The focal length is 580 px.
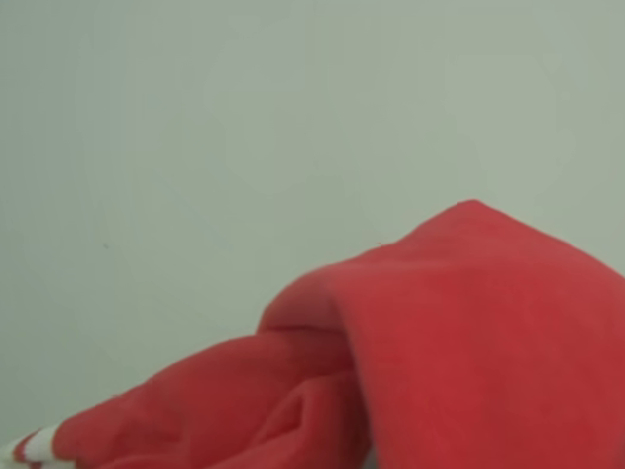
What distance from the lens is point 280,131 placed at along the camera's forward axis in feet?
1.687

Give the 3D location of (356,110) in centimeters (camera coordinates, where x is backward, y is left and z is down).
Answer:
(-53.1, -4.0, -10.7)

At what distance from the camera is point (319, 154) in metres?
0.533

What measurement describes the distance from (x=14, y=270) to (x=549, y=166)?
0.516 metres

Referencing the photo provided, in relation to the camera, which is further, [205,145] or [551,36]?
[551,36]

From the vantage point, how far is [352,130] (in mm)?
538

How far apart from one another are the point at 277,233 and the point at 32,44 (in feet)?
0.716

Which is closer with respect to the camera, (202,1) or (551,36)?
(202,1)

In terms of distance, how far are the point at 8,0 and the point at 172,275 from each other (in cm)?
21.6

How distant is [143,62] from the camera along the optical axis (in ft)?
1.513

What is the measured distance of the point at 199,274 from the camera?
533mm

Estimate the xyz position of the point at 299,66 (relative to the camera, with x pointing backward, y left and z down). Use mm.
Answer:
(-501, 7, -133)

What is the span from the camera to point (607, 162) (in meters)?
0.670

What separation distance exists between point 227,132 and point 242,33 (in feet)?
0.243

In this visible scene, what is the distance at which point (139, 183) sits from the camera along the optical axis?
0.490 meters

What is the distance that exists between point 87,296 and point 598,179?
1.841 ft

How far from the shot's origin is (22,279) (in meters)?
0.483

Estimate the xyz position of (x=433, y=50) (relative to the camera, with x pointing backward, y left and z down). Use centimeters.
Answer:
(-53.8, -11.0, -16.5)

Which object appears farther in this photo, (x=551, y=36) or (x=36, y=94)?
(x=551, y=36)

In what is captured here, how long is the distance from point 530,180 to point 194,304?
14.86 inches

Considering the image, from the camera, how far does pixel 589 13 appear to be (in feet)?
1.911
